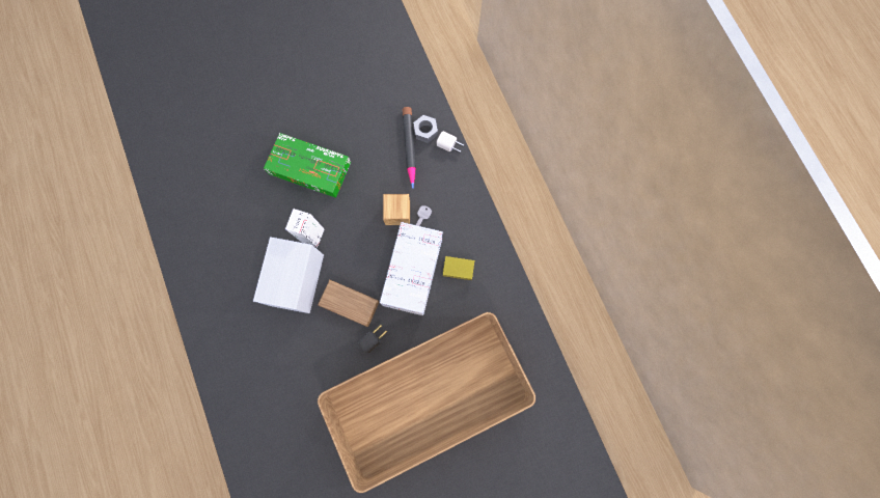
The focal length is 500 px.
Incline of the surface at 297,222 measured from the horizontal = 0 degrees
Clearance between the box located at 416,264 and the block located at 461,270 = 0.5 inches
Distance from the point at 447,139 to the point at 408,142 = 2.7 inches
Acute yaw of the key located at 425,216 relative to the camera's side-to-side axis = 63 degrees
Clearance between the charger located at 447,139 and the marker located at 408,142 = 1.5 inches
